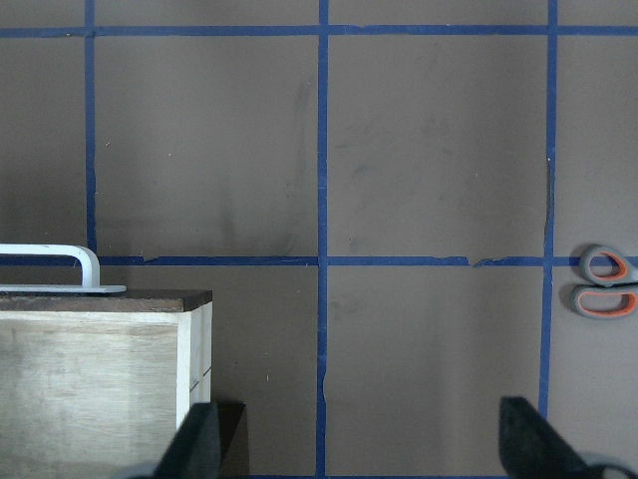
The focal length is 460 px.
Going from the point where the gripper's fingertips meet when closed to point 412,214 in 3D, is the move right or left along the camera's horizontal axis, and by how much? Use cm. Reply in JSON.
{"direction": "right", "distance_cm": 8.4}

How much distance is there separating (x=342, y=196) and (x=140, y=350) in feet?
0.802

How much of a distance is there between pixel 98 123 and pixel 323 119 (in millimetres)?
235

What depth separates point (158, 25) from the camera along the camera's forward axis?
478mm

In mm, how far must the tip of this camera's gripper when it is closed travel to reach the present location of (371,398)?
357

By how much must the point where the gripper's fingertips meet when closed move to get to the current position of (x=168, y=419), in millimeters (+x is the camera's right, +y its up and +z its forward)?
(-133, -85, 210)

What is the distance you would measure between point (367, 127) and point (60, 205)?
1.094ft

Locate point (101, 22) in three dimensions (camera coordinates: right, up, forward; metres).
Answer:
(-0.227, 0.227, 0.478)

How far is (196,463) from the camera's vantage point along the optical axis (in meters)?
0.122

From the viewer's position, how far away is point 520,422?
0.129m

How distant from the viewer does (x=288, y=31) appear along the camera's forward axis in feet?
1.567

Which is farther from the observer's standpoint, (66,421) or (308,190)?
(308,190)

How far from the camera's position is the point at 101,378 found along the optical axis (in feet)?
1.214

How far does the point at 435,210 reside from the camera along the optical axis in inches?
19.16

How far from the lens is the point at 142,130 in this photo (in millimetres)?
483

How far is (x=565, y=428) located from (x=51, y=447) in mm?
499

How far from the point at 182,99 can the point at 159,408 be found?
0.303m

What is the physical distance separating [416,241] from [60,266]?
1.242 feet

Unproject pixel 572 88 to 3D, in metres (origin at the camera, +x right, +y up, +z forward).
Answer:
(0.262, 0.159, 0.480)

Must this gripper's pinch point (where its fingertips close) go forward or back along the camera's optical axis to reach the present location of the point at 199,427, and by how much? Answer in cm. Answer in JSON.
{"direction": "back", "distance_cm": 3.3}

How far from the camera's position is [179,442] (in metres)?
0.120

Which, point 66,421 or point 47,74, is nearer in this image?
point 66,421

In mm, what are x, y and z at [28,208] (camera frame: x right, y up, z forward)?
(-309, 35, 488)

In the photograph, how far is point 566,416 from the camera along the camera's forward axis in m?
0.497
